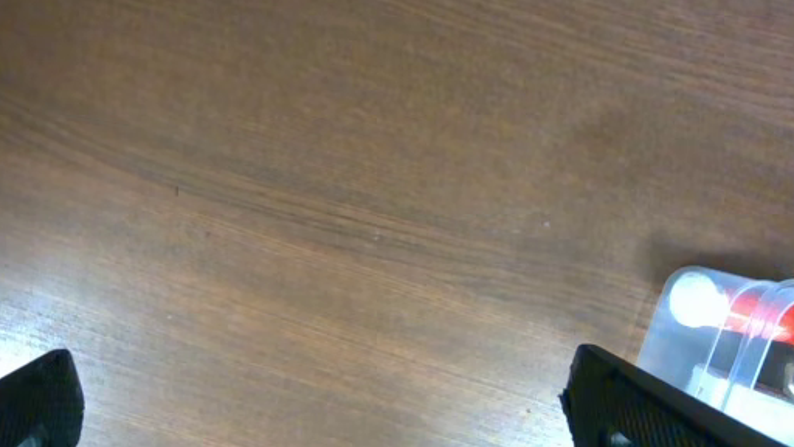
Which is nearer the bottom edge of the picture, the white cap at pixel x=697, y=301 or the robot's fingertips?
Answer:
the robot's fingertips
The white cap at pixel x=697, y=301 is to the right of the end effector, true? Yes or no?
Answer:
yes
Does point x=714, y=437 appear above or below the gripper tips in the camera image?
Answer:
below
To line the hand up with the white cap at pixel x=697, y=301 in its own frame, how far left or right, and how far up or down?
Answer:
23.2 cm right / 12.5 cm down
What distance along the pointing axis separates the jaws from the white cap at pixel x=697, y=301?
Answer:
about 18.3 cm
